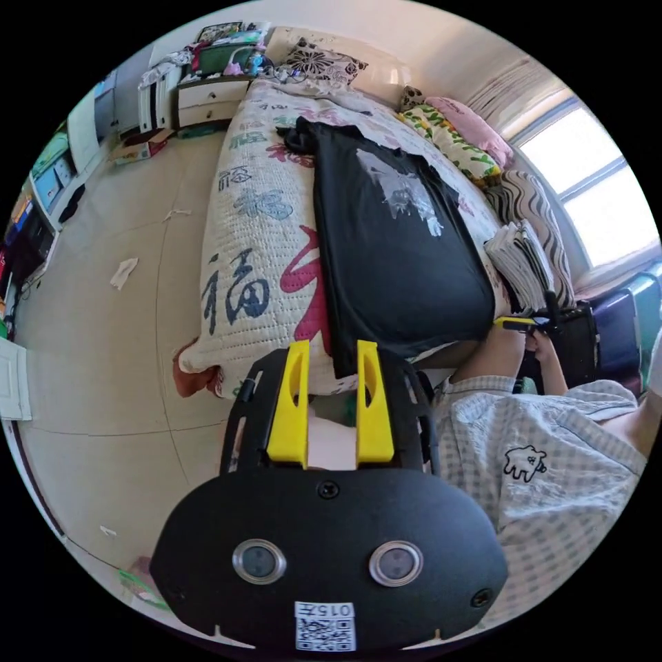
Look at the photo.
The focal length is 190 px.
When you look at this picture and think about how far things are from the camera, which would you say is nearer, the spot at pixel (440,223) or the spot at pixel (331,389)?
spot at pixel (331,389)

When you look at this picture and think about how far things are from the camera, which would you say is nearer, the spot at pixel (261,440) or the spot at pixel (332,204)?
spot at pixel (261,440)

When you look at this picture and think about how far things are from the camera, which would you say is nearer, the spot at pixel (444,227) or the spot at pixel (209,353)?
spot at pixel (209,353)

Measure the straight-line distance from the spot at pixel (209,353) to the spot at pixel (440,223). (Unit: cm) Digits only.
59.8

